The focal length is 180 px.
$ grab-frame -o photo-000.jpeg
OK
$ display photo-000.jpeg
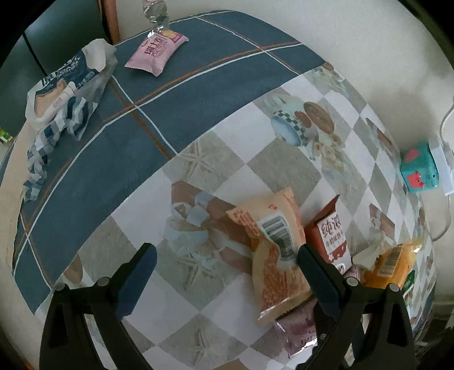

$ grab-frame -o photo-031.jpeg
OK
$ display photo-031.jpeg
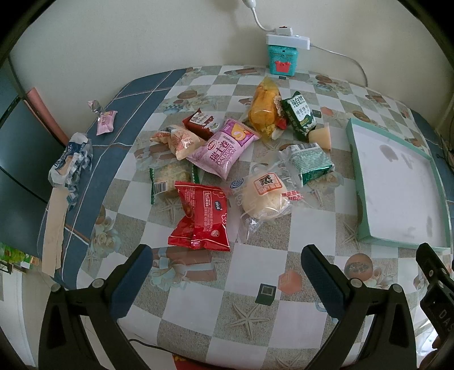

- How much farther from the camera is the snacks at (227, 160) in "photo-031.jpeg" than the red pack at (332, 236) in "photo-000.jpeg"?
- 10.4 centimeters
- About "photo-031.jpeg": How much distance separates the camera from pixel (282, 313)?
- about 16.3 centimeters
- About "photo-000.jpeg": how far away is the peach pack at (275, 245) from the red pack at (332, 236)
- about 6.5 centimeters
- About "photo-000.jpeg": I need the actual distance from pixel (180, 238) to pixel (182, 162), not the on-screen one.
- about 6.6 centimeters
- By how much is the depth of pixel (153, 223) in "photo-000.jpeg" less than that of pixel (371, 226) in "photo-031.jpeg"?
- 5.3 centimeters
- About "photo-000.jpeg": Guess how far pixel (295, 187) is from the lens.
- about 16.3 centimeters
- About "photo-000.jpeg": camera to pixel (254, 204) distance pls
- about 12.6 centimeters
